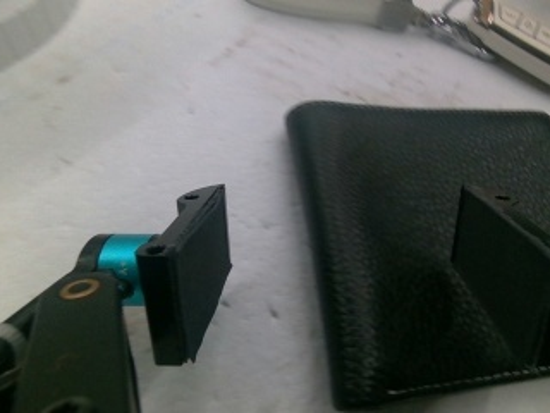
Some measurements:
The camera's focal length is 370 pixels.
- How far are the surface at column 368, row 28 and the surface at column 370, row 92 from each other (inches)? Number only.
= 2.1
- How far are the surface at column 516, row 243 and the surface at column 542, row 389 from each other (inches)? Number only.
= 2.4
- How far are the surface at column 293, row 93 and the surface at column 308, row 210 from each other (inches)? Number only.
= 2.6
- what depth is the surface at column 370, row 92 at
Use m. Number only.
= 0.167
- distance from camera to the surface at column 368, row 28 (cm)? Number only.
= 19.7
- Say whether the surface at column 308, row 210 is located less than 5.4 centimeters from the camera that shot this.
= Nope
